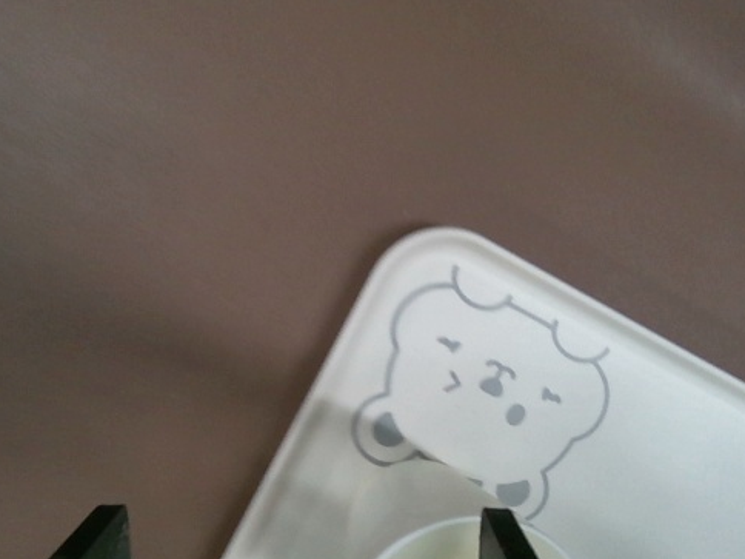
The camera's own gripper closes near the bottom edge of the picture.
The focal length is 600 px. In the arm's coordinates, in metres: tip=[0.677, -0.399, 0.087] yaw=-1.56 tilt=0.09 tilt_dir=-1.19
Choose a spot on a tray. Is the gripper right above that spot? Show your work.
Tray: at (678, 484)
Spot straight below the gripper: (299, 453)
Offset right in the image ≈ 0.169 m
Offset up in the image ≈ -0.022 m
Image right, in the arm's axes = (cos(yaw), sin(yaw)) = (cos(-1.56), sin(-1.56)) = (0.011, -1.000)
Image up, in the arm's axes = (-sin(yaw), cos(yaw)) = (1.000, 0.011)
Move = offset right × image right + offset up × image up = 0.169 × (0.011, -1.000) + (-0.022) × (1.000, 0.011) = (-0.020, -0.169) m
Goal = tip + move = (0.677, -0.399) + (-0.020, -0.169) = (0.657, -0.568) m
Length of the move = √((-0.020)² + (-0.169)²) = 0.170 m
Lined up (within 0.02 m)? 0.170 ≥ 0.02, so no
